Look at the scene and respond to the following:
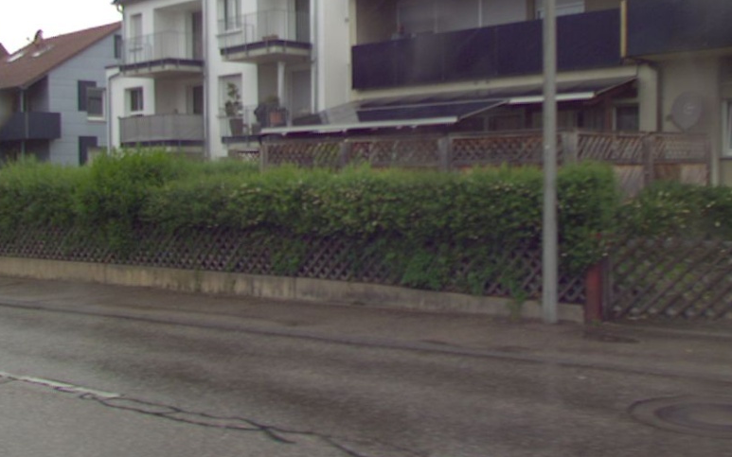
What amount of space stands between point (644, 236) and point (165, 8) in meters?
27.3

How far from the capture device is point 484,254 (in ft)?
36.9

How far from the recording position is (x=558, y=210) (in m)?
10.5

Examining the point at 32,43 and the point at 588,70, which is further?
the point at 32,43

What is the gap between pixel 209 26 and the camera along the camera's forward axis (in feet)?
109

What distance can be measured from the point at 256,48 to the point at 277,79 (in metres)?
1.18

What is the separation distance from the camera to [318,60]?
2957 cm

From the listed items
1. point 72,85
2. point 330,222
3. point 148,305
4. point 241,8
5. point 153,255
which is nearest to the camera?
point 330,222

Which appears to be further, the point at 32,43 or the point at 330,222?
the point at 32,43

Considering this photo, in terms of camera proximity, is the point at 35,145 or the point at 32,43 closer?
the point at 35,145

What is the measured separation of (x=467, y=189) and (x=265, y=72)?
2185cm

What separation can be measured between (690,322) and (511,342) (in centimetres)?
212

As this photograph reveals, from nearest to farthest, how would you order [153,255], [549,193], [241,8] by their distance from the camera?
[549,193]
[153,255]
[241,8]

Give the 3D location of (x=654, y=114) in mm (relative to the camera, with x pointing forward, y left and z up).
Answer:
(20096, -6115, 2343)

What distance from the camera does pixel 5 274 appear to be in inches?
700

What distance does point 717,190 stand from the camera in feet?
43.4

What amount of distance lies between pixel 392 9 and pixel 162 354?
15.5m

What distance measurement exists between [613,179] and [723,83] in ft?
31.9

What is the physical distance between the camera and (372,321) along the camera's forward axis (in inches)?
443

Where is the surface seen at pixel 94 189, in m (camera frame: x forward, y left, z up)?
(15.52, 4.50, 0.62)

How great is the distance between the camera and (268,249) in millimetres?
13537

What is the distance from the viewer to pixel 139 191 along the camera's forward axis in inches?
584

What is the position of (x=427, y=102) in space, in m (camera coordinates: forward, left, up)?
(24.55, -1.59, 3.19)
